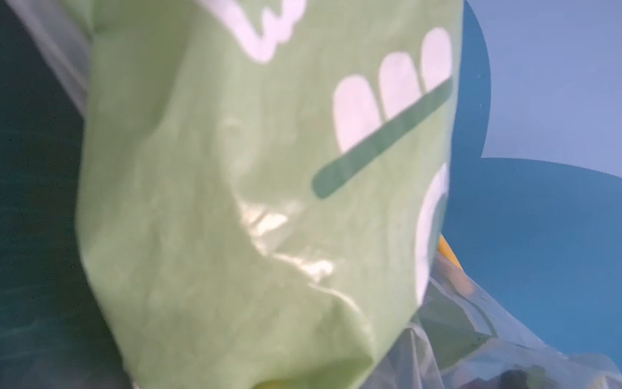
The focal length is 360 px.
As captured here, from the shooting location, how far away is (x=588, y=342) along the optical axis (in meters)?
0.545

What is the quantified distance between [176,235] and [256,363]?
32 mm

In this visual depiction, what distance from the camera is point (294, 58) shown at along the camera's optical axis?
0.066m

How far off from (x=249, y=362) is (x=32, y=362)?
0.043 metres

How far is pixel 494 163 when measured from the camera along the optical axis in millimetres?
504

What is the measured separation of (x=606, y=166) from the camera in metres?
0.483

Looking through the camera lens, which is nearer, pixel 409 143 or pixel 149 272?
pixel 149 272

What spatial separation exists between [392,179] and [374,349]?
3.6 centimetres

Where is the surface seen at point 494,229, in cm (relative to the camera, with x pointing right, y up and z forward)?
(23.2, -4.6, 52.7)

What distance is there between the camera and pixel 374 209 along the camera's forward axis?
0.084m

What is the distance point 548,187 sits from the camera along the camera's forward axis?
501 mm

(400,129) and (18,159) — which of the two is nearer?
(18,159)

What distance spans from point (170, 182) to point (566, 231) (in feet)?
1.849

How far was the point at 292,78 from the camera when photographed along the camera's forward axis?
66 mm

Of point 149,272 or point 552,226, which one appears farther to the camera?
point 552,226

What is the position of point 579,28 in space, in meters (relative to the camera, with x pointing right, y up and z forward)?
(0.270, 0.159, 0.453)

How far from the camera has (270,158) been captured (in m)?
0.063

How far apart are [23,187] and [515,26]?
0.512m

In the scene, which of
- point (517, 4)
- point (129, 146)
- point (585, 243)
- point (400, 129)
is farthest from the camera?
point (585, 243)

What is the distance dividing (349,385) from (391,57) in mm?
69

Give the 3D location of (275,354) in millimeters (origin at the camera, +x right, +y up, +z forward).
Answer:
(-8, -32, 73)

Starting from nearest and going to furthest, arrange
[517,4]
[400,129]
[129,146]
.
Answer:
[129,146], [400,129], [517,4]

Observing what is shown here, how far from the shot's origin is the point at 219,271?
0.202 feet
